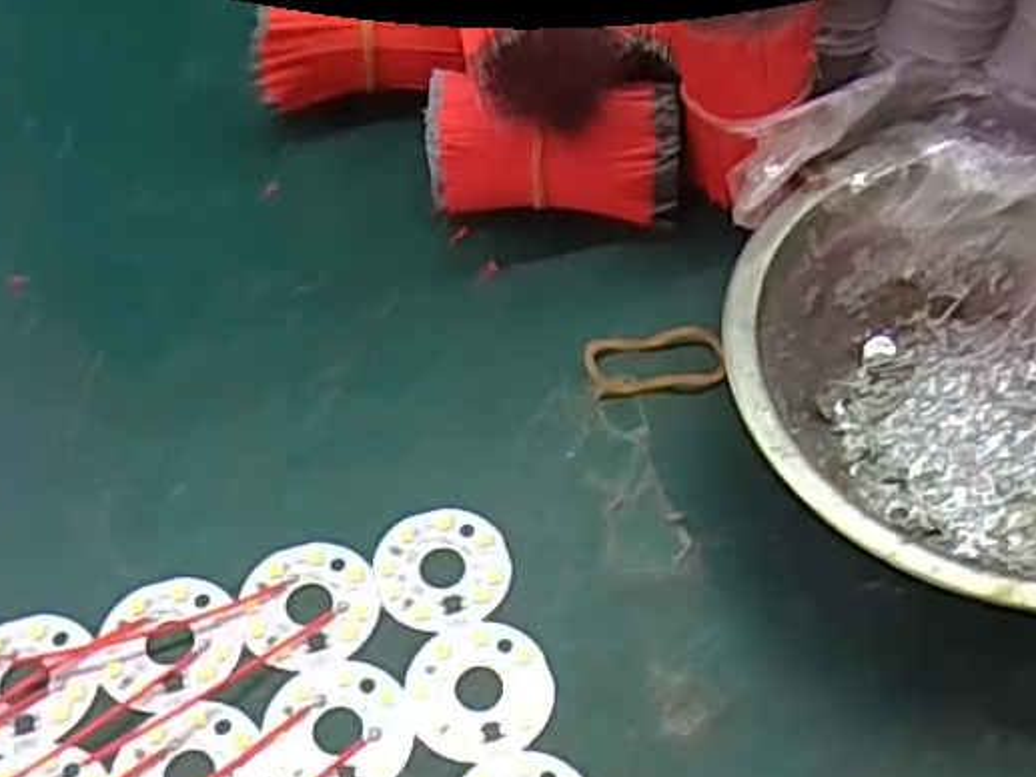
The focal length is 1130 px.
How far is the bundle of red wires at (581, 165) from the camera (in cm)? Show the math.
Opposite edges: (425, 138), (682, 152)
Actual span ≈ 7.2 cm
Span in pixels = sqrt((682 - 425)^2 + (152 - 138)^2) = 257 px
Depth = focal length * actual span / span in pixels = 1130 * 7.2 / 257 = 31.7 cm
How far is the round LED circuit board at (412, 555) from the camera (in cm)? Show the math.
Opposite edges: (372, 568), (513, 568)
Actual span ≈ 3.2 cm
Span in pixels = 513 - 372 = 141 px
Depth = focal length * actual span / span in pixels = 1130 * 3.2 / 141 = 25.6 cm
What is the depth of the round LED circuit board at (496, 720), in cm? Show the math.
Opposite edges: (404, 689), (555, 689)
Actual span ≈ 3.2 cm
Span in pixels = 555 - 404 = 151 px
Depth = focal length * actual span / span in pixels = 1130 * 3.2 / 151 = 23.9 cm
